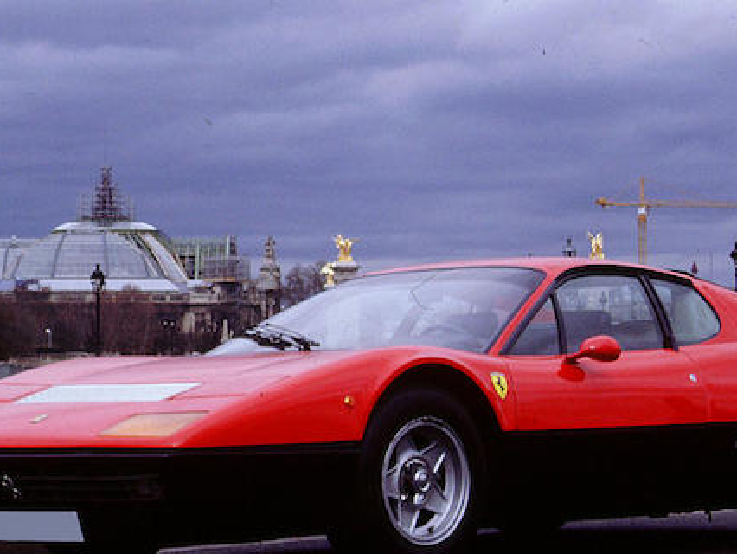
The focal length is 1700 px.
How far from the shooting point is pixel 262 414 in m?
5.96

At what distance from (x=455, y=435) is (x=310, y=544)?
2062mm

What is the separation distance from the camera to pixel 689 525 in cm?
926

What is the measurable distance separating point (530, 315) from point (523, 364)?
0.31m

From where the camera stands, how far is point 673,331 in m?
7.75

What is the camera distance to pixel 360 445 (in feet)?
20.1

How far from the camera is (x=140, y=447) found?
19.1 feet

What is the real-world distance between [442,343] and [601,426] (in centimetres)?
75

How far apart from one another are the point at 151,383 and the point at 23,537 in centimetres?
75

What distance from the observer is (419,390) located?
638 cm

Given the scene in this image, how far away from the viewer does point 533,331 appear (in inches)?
280

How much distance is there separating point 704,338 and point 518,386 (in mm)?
1473

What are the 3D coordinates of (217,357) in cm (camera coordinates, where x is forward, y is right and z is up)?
(695, -62, -33)

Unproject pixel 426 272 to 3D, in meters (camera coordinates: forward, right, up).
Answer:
(7.74, 0.26, 0.02)

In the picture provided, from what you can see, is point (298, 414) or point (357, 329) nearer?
point (298, 414)

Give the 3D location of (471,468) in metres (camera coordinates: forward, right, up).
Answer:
(6.46, 0.39, -0.73)

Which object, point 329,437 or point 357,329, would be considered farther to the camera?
point 357,329

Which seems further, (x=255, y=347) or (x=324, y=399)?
(x=255, y=347)

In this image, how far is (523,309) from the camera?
7.13 meters

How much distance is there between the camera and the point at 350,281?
7.99 m

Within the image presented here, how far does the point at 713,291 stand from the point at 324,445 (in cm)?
284
